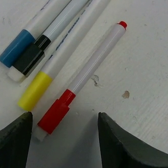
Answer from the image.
| approx. length of the blue cap at [15, 48] | 3.0 centimetres |
| the red cap at [55, 112] depth | 14.9 centimetres |
| the yellow cap at [35, 90] size along longest axis | 3.1 centimetres |
| 3D dist the yellow cap at [35, 90] to the red cap at [55, 112] | 2.2 centimetres |
| the blue cap at [15, 48] breadth | 1.1 centimetres |
| the yellow cap at [35, 90] range from camera | 14.8 centimetres |
